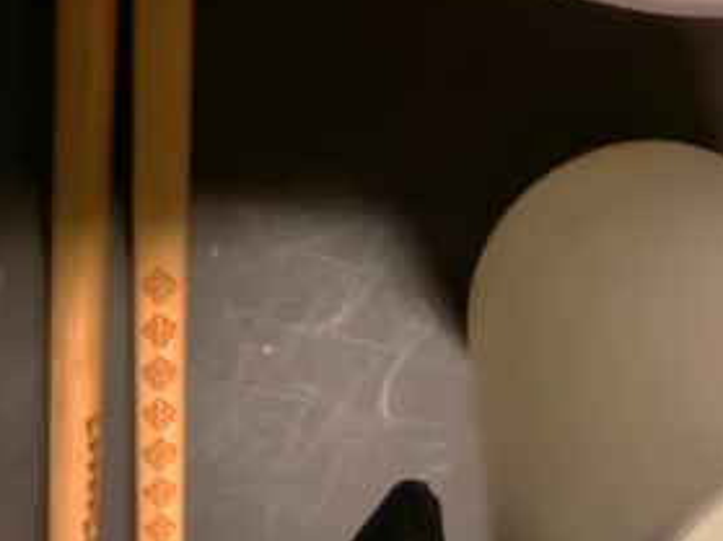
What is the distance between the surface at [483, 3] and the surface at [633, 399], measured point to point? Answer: Approximately 70 millimeters
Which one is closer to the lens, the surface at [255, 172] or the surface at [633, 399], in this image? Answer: The surface at [633, 399]
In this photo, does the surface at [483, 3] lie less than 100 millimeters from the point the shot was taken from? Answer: No
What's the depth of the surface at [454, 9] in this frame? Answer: Approximately 125 millimeters
